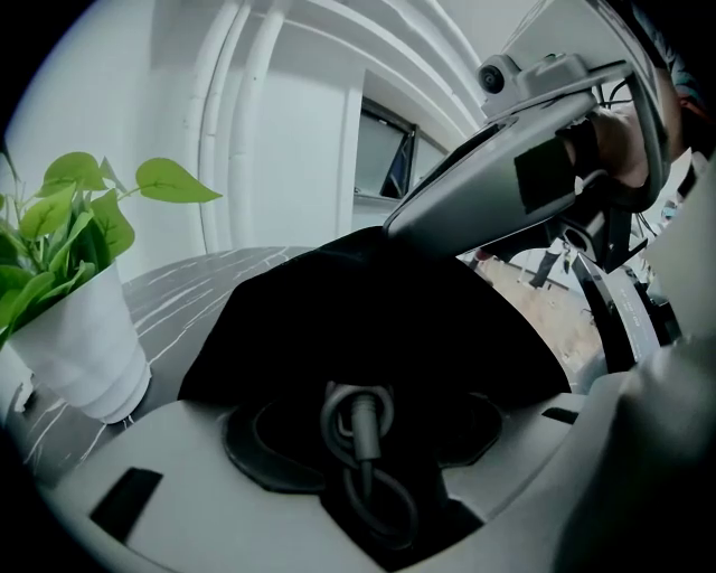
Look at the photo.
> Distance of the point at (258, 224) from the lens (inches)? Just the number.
25.0
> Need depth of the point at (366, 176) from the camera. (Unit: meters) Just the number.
1.415
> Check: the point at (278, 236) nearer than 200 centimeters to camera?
Yes
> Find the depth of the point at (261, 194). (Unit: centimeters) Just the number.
63.6
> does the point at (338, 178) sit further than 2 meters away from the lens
No
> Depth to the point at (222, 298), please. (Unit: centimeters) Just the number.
20.1
